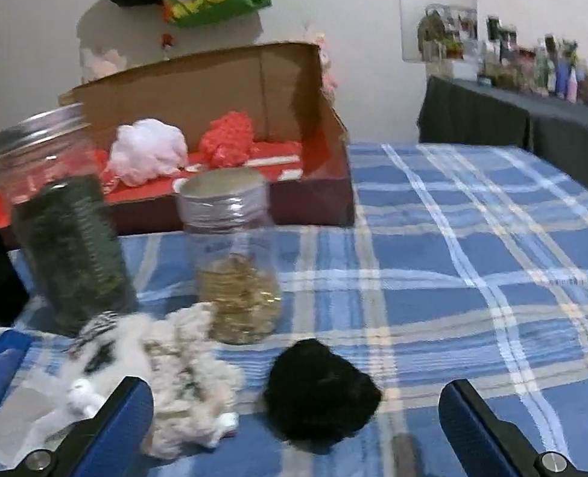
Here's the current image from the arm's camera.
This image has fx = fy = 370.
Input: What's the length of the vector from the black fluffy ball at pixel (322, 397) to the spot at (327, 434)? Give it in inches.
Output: 0.7
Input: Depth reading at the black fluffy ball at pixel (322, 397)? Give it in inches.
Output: 4.7
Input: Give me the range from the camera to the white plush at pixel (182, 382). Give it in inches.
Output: 5.7
